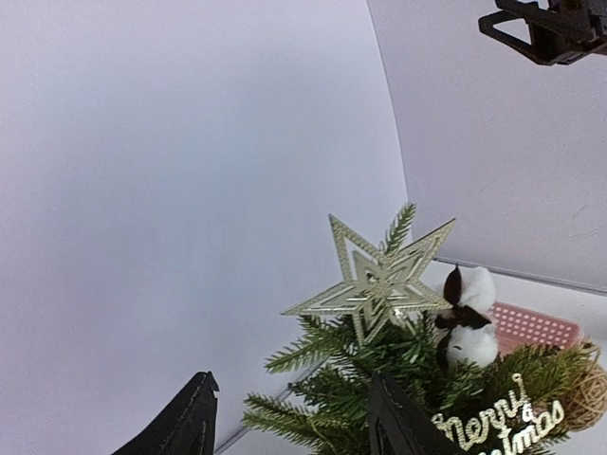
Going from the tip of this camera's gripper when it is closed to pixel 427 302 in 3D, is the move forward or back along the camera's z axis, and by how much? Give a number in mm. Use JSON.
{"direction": "forward", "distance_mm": 68}

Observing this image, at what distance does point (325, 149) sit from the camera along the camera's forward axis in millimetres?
598

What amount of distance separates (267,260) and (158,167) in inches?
9.33

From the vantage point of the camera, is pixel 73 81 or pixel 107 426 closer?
pixel 73 81

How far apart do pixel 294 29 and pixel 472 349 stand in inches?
21.76

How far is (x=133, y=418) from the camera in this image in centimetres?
38.3

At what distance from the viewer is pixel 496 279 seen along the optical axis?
0.683 meters

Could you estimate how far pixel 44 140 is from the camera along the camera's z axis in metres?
0.284

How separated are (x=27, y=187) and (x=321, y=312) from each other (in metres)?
0.348

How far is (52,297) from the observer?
30.7cm

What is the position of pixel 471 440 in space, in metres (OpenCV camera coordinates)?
(0.103, 0.127, 0.139)

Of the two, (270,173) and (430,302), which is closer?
(430,302)

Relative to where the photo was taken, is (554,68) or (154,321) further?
(554,68)

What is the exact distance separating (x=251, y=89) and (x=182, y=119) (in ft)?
0.416

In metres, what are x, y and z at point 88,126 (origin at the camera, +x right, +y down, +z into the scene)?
(-0.245, -0.113, 0.320)

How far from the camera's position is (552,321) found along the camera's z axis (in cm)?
43.3

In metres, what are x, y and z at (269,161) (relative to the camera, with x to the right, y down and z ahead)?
(-0.040, -0.097, 0.513)

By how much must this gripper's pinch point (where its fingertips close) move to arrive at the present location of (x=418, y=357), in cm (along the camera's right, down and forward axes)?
(7.3, 2.7, 7.6)

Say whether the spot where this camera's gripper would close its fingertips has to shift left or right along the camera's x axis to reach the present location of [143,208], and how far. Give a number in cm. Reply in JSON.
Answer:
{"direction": "left", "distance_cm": 19.3}

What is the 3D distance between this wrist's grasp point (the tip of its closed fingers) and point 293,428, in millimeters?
156

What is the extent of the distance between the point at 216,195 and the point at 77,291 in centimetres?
23.5

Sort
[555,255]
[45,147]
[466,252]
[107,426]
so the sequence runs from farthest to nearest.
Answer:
[466,252], [555,255], [107,426], [45,147]

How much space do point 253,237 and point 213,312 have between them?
0.134 metres

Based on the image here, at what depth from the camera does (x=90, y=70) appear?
30.7cm

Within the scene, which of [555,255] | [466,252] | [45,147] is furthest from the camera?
[466,252]

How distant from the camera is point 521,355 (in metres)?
0.169

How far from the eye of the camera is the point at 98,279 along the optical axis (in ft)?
1.141
